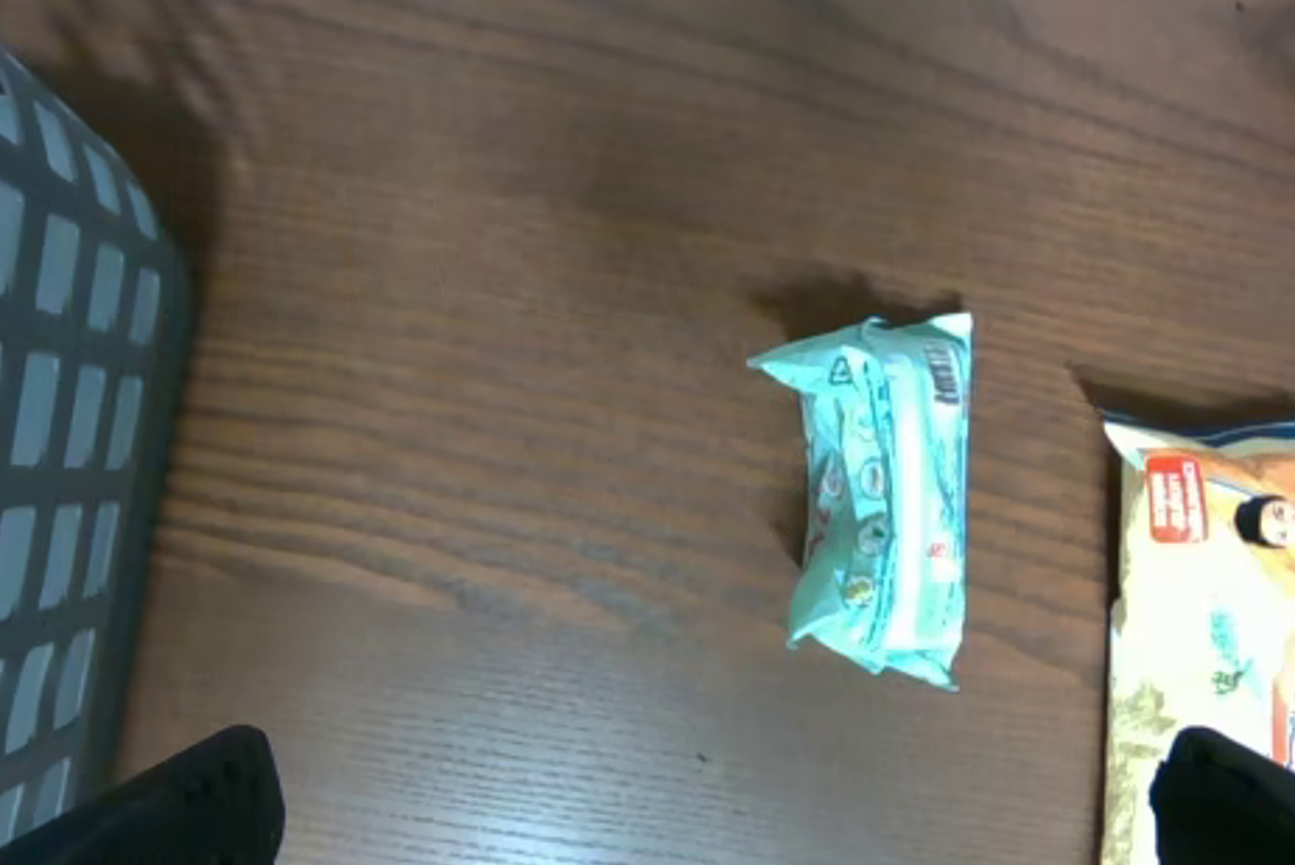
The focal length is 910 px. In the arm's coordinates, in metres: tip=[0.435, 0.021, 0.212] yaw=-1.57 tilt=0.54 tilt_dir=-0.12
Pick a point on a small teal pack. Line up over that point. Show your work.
Small teal pack: pixel (879, 376)
Where the gripper would land: (655, 610)
Error right in the image ~ 0.066 m
Error up in the image ~ 0.076 m
Image right, in the arm's axes = (cos(yaw), sin(yaw)) = (cos(-1.57), sin(-1.57)) = (0.001, -1.000)
Image up, in the arm's axes = (-sin(yaw), cos(yaw)) = (1.000, 0.001)
Move = error right * image right + error up * image up = 0.066 * (0.001, -1.000) + 0.076 * (1.000, 0.001) = (0.076, -0.066) m
Goal = tip + move = (0.435, 0.021) + (0.076, -0.066) = (0.511, -0.045) m
Distance to move = sqrt(0.076**2 + (-0.066)**2) = 0.101 m
Already lined up (within 0.02 m)? 0.101 >= 0.02, so no
